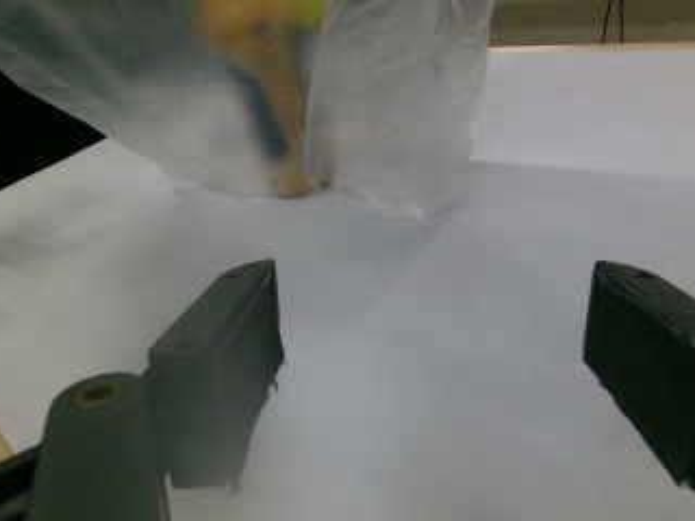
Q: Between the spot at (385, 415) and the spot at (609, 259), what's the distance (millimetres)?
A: 125 mm or so.
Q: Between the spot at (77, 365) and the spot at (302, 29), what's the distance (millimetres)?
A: 229 mm or so.
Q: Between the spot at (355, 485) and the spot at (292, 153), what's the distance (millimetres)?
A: 229 mm or so.
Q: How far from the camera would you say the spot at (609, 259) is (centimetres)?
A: Estimated at 20.9 cm.
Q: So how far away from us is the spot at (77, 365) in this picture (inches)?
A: Roughly 10.4 in.
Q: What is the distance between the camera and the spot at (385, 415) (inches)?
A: 7.2 in.
